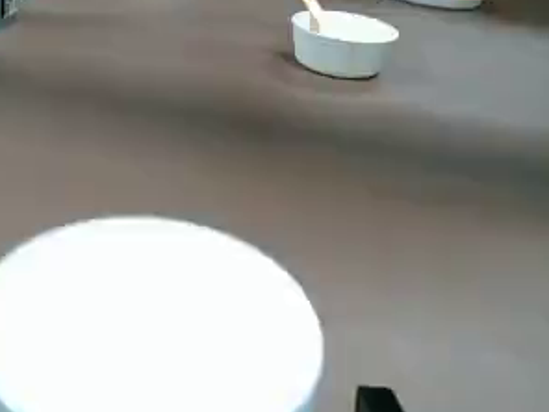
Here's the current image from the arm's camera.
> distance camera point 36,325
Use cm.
11.2 centimetres.
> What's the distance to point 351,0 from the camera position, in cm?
111.9 centimetres.
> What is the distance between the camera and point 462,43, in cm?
97.9 centimetres.
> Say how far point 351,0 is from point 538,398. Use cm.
83.8 centimetres.
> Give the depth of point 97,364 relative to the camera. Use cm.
10.7 centimetres.
